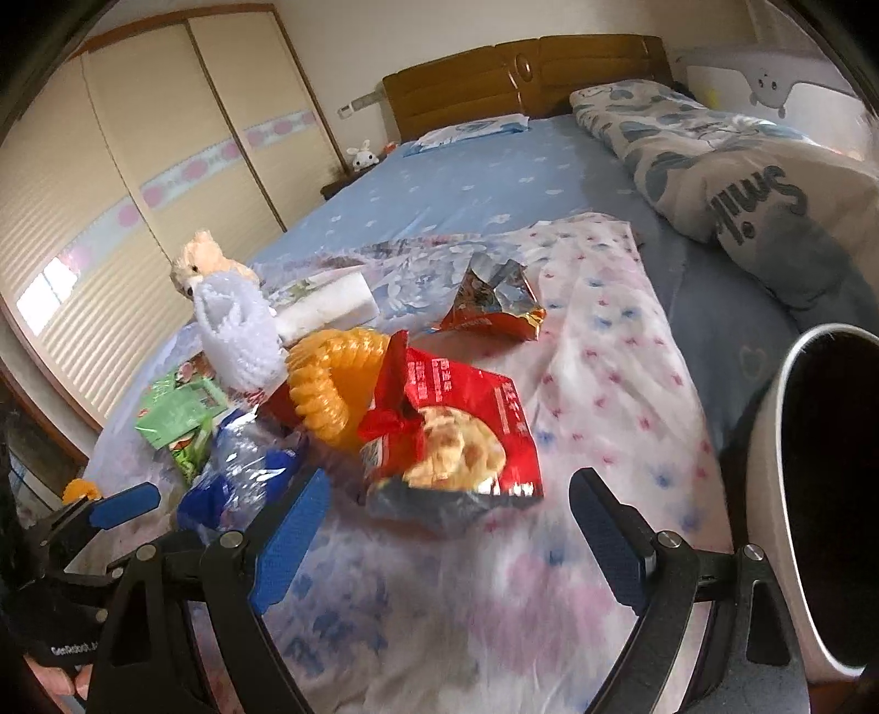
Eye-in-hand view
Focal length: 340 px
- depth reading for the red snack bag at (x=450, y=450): 121 mm.
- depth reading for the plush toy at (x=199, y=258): 468 mm.
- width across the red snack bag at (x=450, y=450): 75 mm.
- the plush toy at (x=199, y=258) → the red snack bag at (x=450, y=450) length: 619 mm.
